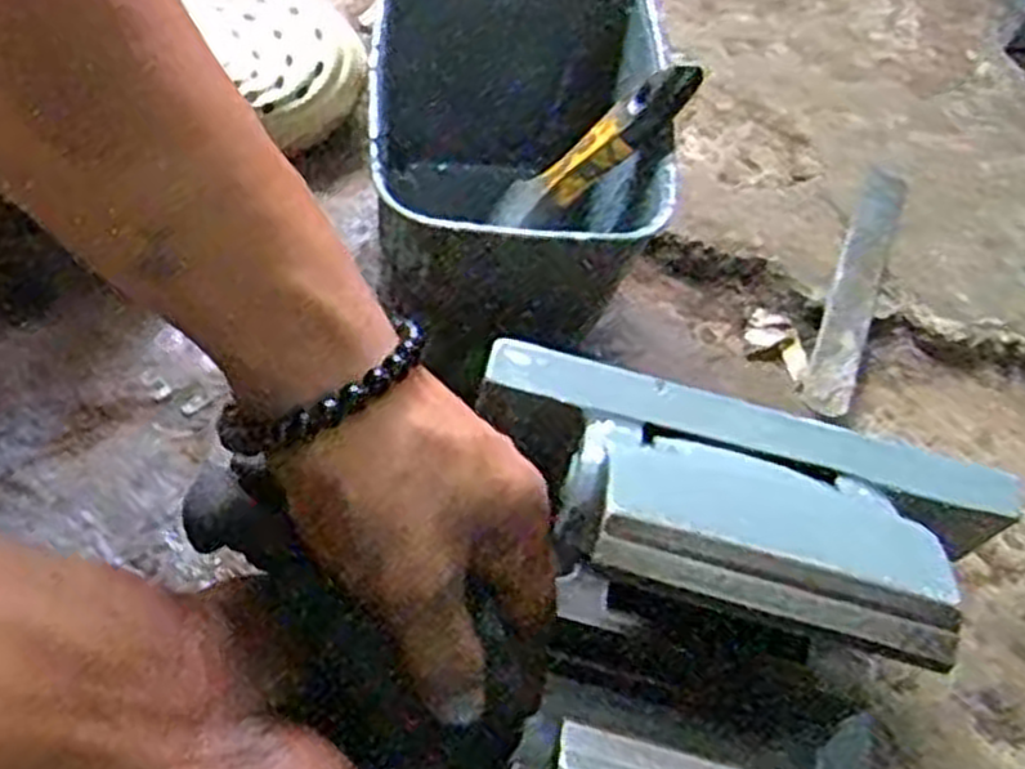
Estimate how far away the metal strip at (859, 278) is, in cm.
53.8
